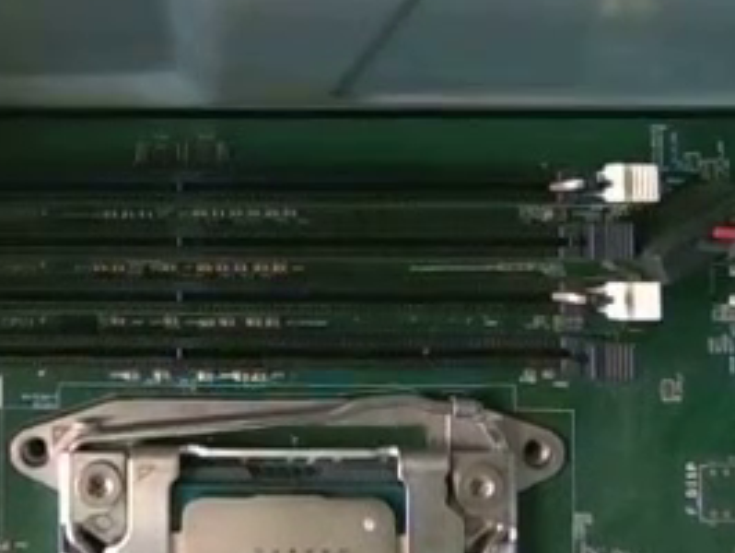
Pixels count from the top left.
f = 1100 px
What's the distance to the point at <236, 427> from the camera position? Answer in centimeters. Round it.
Maybe 20 centimeters.
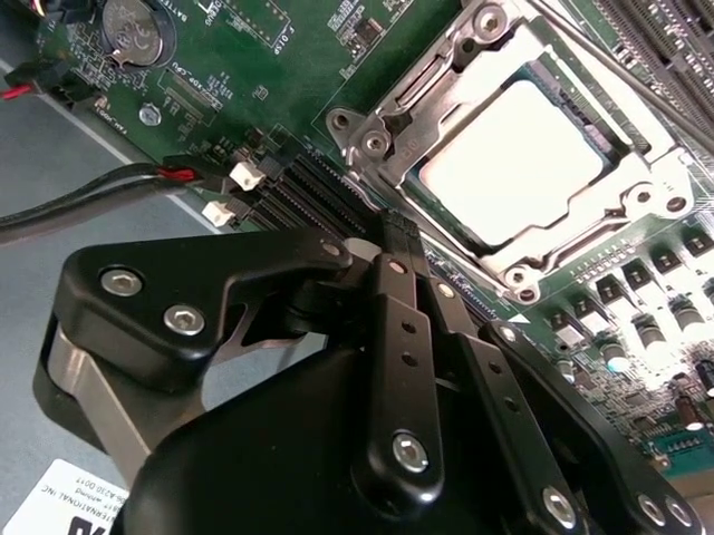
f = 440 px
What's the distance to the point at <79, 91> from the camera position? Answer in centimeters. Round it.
Maybe 15 centimeters.
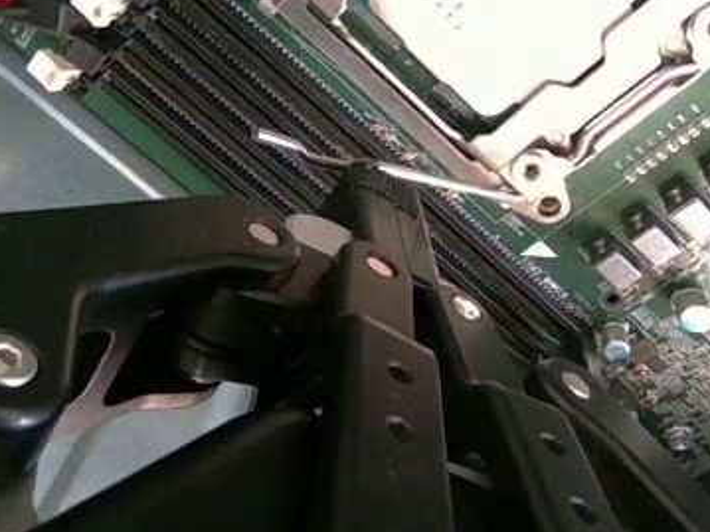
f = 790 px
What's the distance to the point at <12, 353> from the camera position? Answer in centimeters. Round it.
Maybe 7 centimeters.
